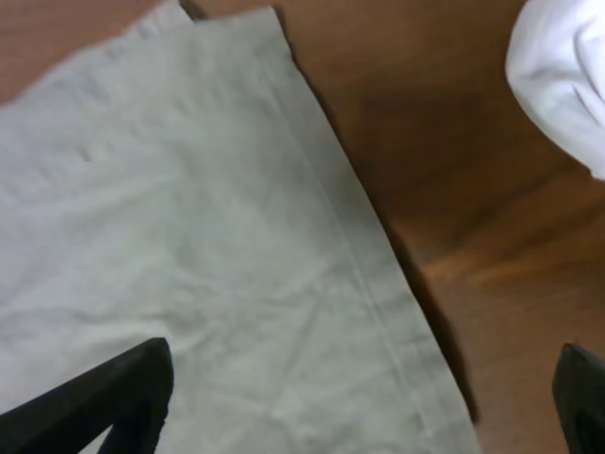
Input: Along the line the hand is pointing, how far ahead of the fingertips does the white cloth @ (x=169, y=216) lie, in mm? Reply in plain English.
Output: For the fingertips to be even with the white cloth @ (x=169, y=216), the arm must advance 128 mm.
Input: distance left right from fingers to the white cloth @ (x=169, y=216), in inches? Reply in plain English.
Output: Seen from the wrist camera, the white cloth @ (x=169, y=216) is offset from the fingertips by 4.1 in left.
